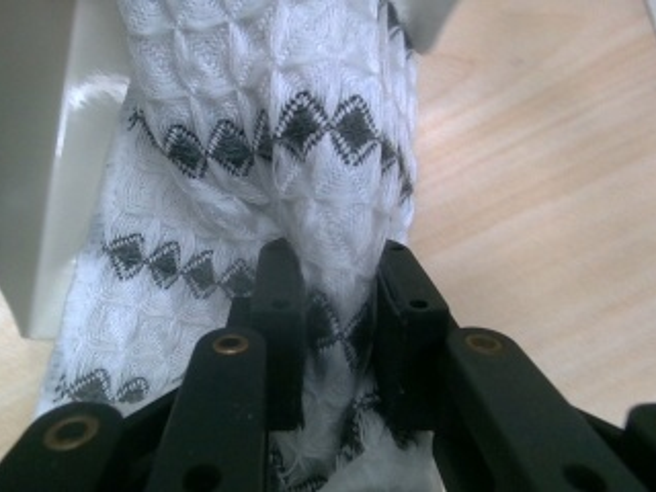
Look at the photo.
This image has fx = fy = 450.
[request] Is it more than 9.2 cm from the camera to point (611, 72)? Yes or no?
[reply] yes
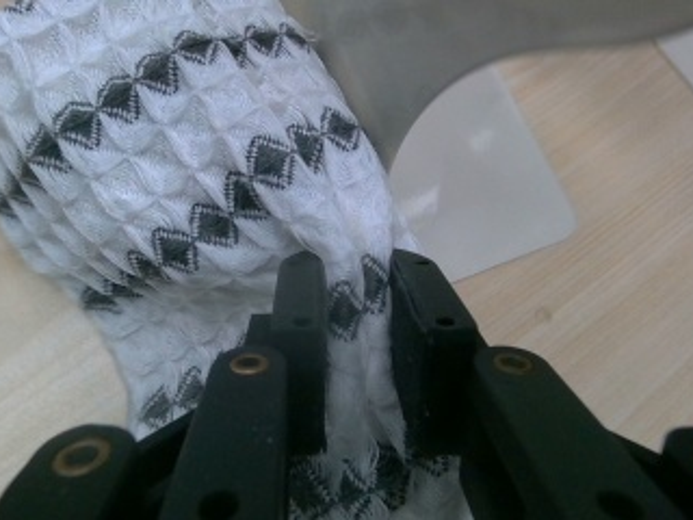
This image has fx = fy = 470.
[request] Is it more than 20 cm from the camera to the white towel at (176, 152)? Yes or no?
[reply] no
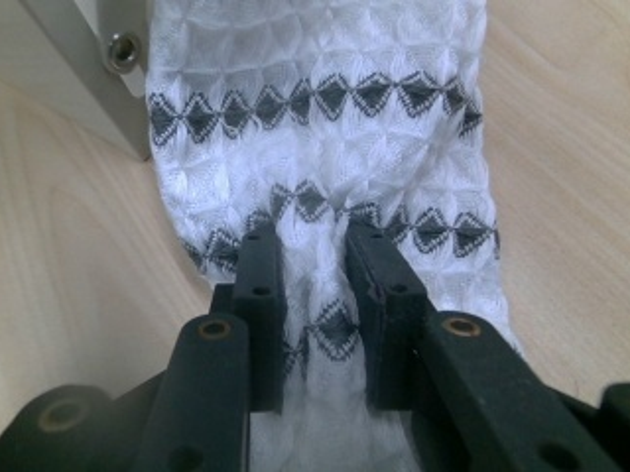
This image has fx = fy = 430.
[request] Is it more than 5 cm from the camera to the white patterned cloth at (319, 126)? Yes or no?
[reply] yes
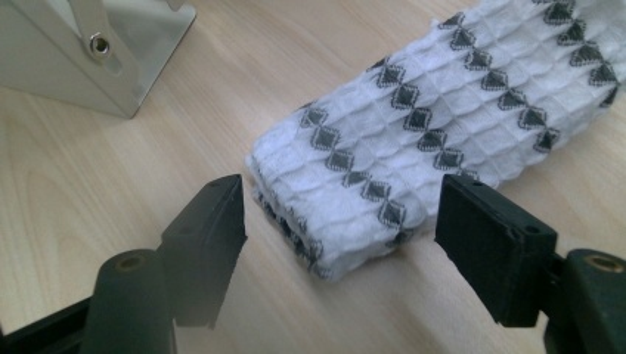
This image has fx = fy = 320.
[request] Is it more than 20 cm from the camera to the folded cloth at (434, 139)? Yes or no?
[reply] no
